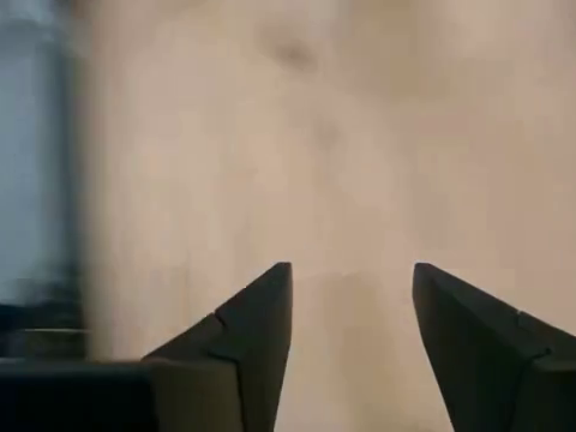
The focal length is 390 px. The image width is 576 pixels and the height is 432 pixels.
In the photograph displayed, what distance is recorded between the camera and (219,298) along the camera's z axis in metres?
0.34

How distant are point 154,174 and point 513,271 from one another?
32.7 centimetres

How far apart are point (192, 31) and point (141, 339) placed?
1.037ft

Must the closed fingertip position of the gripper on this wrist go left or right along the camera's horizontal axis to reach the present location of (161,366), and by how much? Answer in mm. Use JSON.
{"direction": "left", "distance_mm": 31}

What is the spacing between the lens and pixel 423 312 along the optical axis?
0.10 meters

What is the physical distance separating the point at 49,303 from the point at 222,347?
37.1 cm

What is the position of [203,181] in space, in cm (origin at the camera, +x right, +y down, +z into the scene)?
(-7.8, -3.2, 37.1)

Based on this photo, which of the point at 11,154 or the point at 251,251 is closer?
the point at 251,251

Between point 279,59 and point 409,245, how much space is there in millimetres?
225

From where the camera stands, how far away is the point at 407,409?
274mm

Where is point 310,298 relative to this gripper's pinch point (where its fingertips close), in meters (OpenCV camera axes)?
(-0.001, 0.048, 0.207)

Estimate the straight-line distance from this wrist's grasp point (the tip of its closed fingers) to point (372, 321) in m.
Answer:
0.20

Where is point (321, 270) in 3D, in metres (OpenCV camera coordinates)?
(0.028, 0.045, 0.319)

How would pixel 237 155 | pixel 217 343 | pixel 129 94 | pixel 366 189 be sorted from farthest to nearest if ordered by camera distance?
pixel 129 94
pixel 237 155
pixel 366 189
pixel 217 343

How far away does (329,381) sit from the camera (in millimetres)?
293

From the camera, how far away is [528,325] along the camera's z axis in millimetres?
66

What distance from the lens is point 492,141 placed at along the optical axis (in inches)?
12.36

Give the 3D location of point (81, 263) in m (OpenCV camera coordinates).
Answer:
(-0.190, 0.044, 0.376)

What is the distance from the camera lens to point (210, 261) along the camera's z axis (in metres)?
0.35

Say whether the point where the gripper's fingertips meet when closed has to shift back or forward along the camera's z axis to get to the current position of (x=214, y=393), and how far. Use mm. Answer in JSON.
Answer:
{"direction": "back", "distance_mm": 59}

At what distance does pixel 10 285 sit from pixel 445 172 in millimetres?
408

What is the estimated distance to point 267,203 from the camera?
0.35m

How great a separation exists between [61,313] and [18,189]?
0.15 meters

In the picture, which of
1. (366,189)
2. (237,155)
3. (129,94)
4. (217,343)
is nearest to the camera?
(217,343)

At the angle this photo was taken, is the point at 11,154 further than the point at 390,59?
Yes

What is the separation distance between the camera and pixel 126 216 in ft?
1.25

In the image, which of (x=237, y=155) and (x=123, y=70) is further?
(x=123, y=70)
